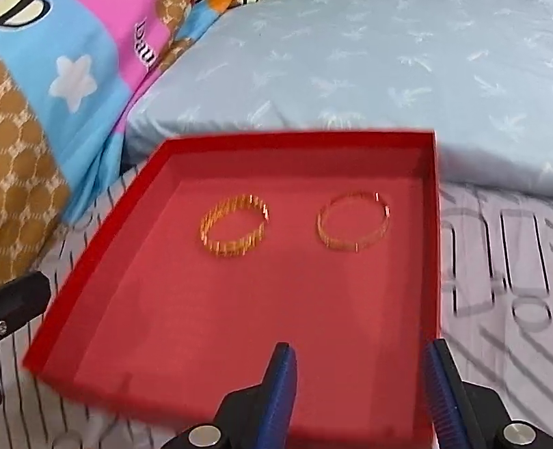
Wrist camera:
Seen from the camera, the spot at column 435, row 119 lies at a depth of 348 millimeters.
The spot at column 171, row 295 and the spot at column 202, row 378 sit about 77 millimeters from each other.
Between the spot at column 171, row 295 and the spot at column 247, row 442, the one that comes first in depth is the spot at column 247, row 442.
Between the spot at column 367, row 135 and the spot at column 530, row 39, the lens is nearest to the spot at column 367, row 135.
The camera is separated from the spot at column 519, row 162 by 293 millimeters.
